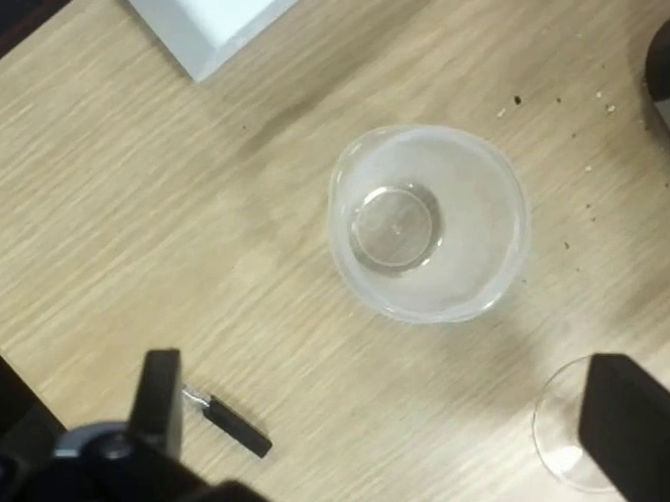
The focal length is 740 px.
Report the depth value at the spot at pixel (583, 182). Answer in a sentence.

The camera sees the spot at pixel (583, 182) at a depth of 44.5 cm.

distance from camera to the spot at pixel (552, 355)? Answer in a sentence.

Along the camera's viewing axis, the spot at pixel (552, 355) is 43.6 cm out.

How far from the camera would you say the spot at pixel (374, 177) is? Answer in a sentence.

The depth of the spot at pixel (374, 177) is 39.3 cm.

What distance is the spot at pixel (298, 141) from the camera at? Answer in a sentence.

The distance from the camera to the spot at pixel (298, 141) comes out to 40.8 cm.

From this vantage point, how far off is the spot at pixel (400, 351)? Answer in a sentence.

The camera is separated from the spot at pixel (400, 351) by 41.6 cm.

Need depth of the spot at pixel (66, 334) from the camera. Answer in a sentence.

From the lens, the spot at pixel (66, 334) is about 37.8 cm away.

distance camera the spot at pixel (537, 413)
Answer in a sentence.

The distance between the lens and the spot at pixel (537, 413) is 43.1 cm.

